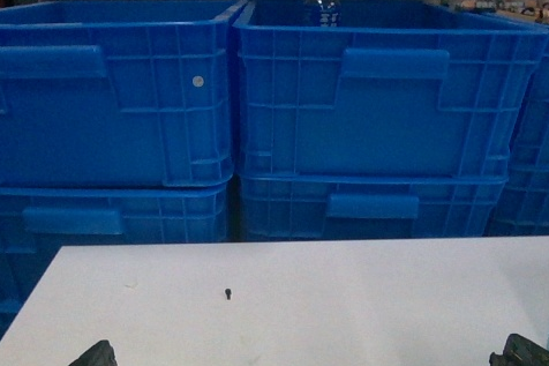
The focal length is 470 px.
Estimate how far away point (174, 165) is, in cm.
47.4
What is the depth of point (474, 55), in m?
0.455
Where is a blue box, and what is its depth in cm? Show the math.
Pixel: (283, 207)
Edges: (241, 208), (490, 208)
Span in pixels = 490 − 241 = 249 px
Physical span ≈ 29.2 cm
Depth = focal length × physical span / span in pixels = 470 × 29.2 / 249 = 55.1 cm
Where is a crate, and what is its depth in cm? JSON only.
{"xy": [77, 94], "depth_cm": 43.5}
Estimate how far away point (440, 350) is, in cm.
36.9
